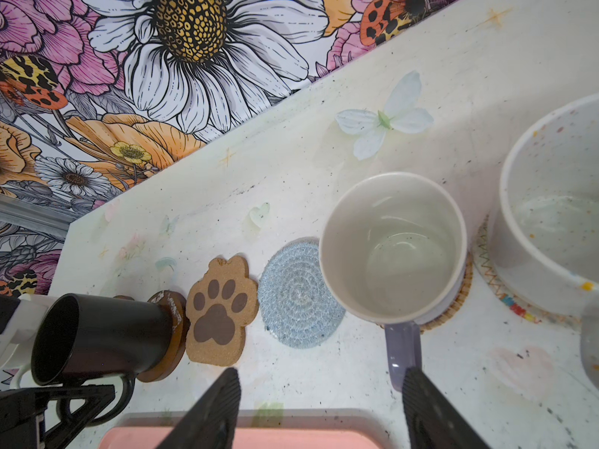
- depth of the brown disc at column 177, row 330: 31.9cm.
- the brown disc at column 177, row 330 side relative to gripper (left/right): Left.
